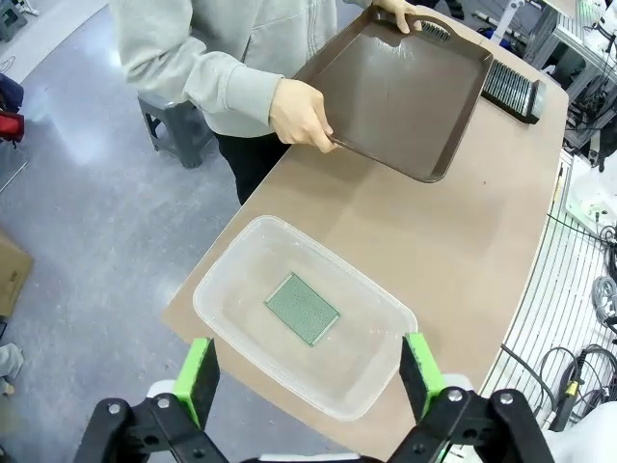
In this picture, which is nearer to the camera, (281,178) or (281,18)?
(281,18)

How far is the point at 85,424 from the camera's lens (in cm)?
122.4

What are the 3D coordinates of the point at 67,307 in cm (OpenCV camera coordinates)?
(-119.4, 35.3, 140.6)

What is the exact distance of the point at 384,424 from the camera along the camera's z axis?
55.7 cm

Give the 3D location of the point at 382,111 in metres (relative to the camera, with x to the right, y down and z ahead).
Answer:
(0.123, -0.210, 0.553)

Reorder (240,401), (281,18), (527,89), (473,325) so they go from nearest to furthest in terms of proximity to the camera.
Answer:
(281,18), (473,325), (527,89), (240,401)

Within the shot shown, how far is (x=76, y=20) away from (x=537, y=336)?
3.61 meters

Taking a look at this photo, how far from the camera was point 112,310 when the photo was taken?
1422 millimetres

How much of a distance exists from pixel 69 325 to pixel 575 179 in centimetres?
218.4

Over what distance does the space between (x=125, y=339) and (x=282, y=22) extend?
1442 millimetres

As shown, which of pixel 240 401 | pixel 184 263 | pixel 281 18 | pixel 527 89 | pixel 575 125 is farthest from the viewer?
pixel 575 125

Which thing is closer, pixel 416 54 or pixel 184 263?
pixel 416 54

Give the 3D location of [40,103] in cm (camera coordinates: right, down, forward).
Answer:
(-194.4, -95.3, 183.7)

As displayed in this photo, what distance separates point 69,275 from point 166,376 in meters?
0.73

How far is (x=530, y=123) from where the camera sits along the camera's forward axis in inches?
31.30

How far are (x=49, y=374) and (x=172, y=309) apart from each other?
4.398 feet

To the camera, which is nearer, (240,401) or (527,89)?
(527,89)

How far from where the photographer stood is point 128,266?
4.905 ft

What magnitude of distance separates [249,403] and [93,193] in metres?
1.34

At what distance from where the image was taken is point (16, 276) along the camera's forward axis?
136.0cm

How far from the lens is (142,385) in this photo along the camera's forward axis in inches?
51.99

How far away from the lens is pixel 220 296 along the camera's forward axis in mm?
595

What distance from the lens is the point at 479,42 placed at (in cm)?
88.7
